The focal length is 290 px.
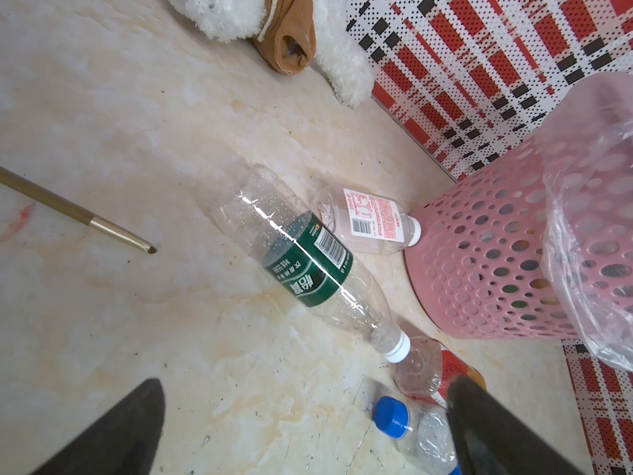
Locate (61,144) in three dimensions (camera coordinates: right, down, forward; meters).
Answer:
(-0.184, -0.063, 0.203)

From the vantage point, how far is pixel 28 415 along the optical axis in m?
0.155

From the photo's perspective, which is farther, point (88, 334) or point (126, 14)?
point (126, 14)

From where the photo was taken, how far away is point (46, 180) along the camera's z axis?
0.627 ft

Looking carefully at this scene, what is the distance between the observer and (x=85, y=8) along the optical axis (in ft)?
0.800

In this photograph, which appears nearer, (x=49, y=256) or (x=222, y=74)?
(x=49, y=256)

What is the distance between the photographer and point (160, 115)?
25.7 centimetres

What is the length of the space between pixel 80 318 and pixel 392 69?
22.84 inches

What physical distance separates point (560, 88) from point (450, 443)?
1.845ft

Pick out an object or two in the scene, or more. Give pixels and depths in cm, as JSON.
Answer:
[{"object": "thin gold stick", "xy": [28, 186], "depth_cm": 18.2}]

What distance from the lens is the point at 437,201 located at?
41.3 centimetres

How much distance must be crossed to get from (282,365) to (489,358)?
0.385m

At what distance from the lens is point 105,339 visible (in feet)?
0.610

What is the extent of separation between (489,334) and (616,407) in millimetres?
530

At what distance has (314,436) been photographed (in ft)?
0.839

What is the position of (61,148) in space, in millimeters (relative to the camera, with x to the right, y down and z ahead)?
(-183, -60, 202)

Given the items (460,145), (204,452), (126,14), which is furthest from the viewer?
(460,145)

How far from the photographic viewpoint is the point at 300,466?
24.0cm
